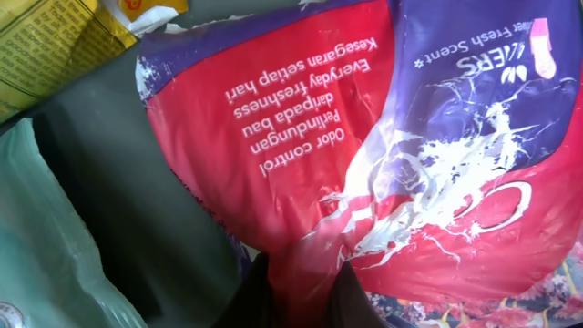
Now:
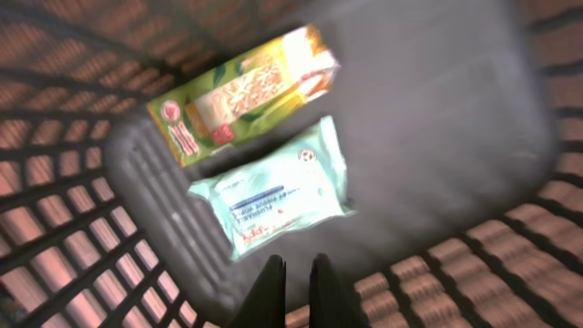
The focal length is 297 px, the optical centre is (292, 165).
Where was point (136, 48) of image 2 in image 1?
out of view
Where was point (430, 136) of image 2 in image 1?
hidden
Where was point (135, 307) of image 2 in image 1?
out of view
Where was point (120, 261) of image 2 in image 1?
out of view
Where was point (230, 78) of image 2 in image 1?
out of view
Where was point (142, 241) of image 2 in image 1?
out of view
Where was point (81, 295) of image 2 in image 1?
out of view
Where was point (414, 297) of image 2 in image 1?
out of view
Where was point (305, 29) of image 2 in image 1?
out of view
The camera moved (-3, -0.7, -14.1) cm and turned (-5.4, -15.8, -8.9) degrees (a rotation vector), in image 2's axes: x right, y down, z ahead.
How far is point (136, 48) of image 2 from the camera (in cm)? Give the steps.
Match in image 1: out of view, so can't triangulate
Estimated depth ≈ 16.5 cm
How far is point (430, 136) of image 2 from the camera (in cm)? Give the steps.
Match in image 1: hidden, so can't triangulate
Estimated depth ≈ 25.8 cm
